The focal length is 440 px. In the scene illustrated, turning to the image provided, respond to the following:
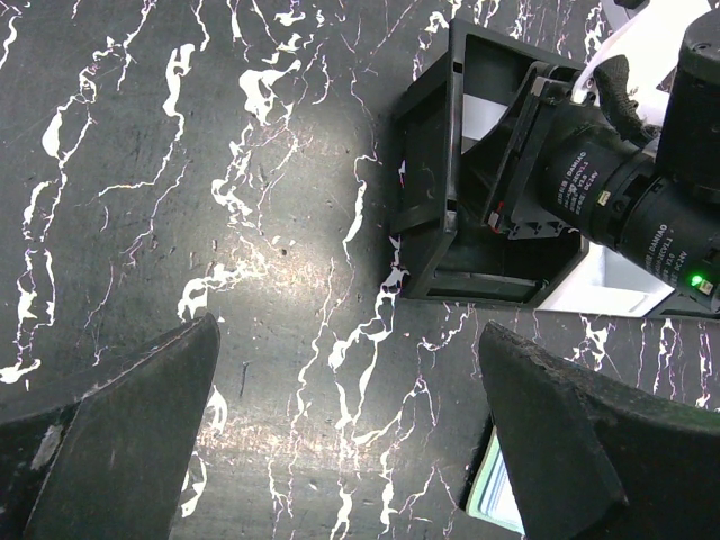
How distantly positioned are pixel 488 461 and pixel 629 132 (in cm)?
25.6

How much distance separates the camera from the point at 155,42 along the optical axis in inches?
11.23

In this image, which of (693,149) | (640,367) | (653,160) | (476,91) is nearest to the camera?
(693,149)

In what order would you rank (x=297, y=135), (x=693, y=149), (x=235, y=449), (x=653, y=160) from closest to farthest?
(x=693, y=149) < (x=653, y=160) < (x=235, y=449) < (x=297, y=135)

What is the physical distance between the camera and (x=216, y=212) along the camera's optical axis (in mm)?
292

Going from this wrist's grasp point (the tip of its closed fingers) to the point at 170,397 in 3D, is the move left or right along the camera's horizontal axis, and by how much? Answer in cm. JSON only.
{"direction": "left", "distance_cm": 4.4}

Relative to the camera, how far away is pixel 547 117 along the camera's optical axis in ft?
0.77

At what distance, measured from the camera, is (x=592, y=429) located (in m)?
0.08

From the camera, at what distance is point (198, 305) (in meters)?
0.28

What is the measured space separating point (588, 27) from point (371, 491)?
47.6 cm

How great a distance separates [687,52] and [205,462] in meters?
0.31

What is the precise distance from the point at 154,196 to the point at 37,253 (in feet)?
0.24

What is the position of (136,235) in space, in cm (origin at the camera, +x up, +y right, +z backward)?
(2.3, -13.4, -27.4)

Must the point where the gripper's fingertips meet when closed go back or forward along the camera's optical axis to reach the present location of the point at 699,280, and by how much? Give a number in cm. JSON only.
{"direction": "forward", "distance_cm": 3.5}

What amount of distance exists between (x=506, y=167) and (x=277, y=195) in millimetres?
152

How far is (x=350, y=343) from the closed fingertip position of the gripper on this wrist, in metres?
0.17

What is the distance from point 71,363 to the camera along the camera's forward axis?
256 mm

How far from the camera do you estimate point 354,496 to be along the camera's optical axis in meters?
0.31

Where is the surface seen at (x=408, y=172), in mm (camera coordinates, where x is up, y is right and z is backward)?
(76, 43, -334)

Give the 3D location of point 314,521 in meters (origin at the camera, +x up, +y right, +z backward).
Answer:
(-0.171, -0.026, -0.302)

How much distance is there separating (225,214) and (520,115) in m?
0.19

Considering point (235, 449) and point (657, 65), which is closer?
point (657, 65)

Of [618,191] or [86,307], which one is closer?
[618,191]

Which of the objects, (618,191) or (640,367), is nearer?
(618,191)

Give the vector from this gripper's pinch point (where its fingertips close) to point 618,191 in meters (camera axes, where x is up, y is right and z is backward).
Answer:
(0.058, 0.131, -0.062)

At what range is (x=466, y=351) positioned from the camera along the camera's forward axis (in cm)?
35.6

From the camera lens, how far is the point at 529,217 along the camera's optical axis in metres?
0.27
